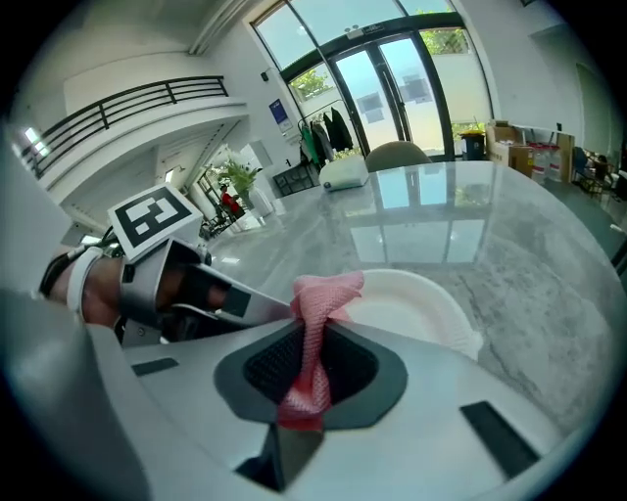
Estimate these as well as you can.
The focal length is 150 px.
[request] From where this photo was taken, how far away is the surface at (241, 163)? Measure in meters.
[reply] Somewhere near 0.509m.
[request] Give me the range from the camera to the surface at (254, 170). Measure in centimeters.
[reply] Close to 52.7cm.
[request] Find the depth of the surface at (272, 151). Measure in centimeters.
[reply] Roughly 297.4cm from the viewpoint.
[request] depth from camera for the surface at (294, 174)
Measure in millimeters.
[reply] 3042mm or so.
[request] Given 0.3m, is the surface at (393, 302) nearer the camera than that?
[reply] Yes
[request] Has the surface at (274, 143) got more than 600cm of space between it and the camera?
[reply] No
